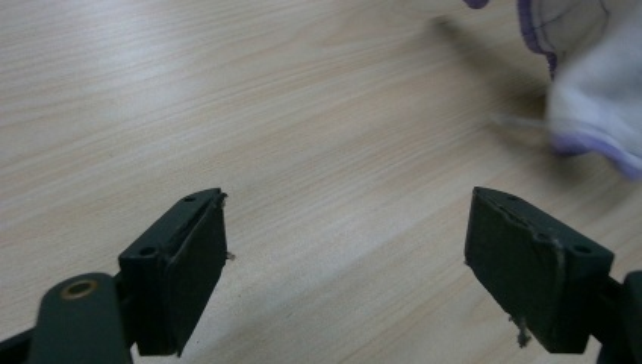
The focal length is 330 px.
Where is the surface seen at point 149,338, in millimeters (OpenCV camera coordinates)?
(-35, 31, 65)

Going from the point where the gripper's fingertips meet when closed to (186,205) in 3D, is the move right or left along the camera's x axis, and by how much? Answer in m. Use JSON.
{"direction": "left", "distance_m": 0.044}

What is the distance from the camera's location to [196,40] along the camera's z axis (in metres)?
0.206

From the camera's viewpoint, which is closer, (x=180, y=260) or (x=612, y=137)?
(x=180, y=260)

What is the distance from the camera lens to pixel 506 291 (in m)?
0.078

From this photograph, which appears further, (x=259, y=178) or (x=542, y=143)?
(x=542, y=143)

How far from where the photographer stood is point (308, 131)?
6.76 inches

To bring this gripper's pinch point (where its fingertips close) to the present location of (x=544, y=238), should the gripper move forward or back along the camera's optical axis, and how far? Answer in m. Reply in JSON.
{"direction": "back", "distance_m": 0.047}

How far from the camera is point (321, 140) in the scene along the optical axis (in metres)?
0.169

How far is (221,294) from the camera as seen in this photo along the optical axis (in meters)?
0.123

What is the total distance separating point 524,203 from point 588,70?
11.4 cm

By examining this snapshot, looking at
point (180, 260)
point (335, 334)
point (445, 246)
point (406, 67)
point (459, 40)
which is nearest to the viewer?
point (180, 260)

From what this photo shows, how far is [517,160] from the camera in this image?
173 millimetres

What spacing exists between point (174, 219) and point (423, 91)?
16.5cm

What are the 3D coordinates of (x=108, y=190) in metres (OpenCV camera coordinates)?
(-0.093, 0.004, 0.143)

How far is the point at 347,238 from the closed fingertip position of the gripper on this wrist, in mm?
31

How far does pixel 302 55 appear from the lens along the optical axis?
0.206m

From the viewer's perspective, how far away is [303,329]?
11.9cm

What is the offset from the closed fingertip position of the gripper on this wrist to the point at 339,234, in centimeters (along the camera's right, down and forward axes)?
(-0.2, 1.5, 2.7)

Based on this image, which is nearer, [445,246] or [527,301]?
[527,301]

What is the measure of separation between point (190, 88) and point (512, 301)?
0.581 ft

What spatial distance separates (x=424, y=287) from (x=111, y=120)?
0.551ft

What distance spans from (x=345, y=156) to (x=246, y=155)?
0.161ft

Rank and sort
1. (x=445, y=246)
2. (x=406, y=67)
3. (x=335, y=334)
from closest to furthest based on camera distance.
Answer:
(x=335, y=334), (x=445, y=246), (x=406, y=67)

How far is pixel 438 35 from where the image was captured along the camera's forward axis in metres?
0.230

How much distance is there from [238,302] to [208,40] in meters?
0.164

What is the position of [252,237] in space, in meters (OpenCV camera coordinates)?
(-0.029, 0.023, 0.137)
